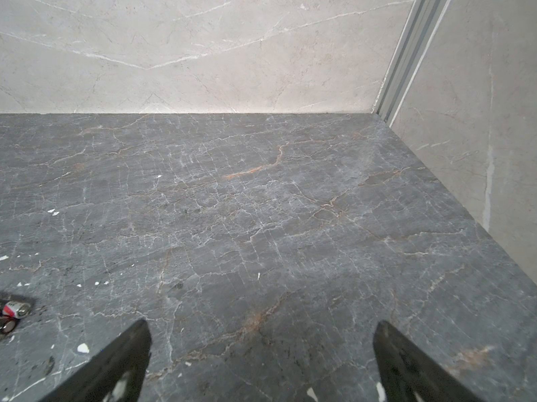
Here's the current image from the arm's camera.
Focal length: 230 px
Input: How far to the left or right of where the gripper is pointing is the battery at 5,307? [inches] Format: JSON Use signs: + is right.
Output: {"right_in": -7.5}
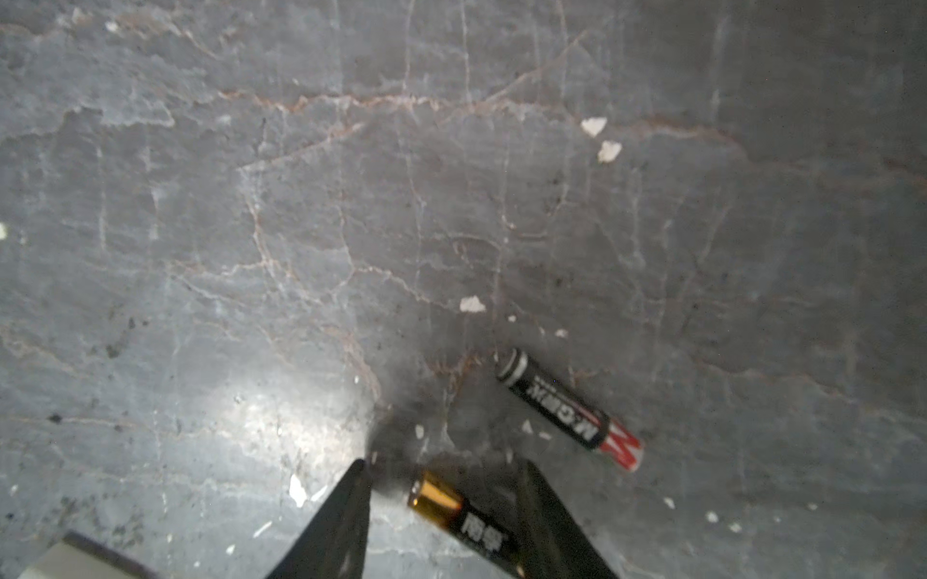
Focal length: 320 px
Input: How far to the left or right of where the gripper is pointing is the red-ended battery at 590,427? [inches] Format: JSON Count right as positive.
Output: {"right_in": 1.5}
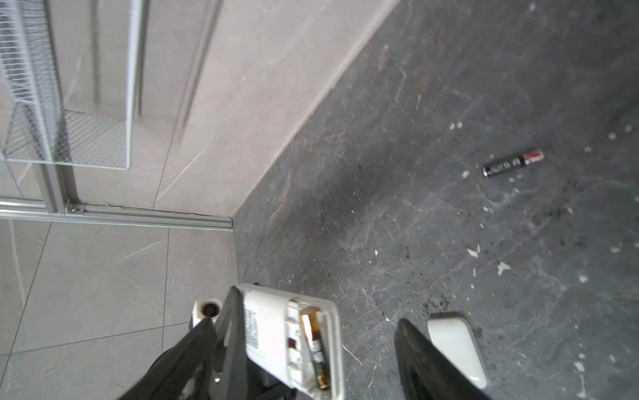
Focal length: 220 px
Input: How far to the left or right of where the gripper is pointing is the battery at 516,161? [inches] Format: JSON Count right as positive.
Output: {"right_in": 7.5}
